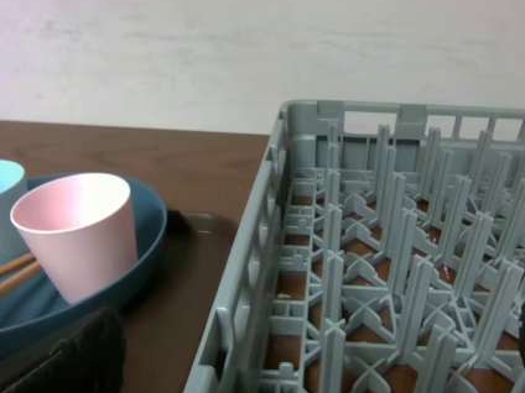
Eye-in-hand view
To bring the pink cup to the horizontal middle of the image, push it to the right.
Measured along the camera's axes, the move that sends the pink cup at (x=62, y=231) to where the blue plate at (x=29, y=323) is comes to 12mm left, 54mm down and 13mm back.
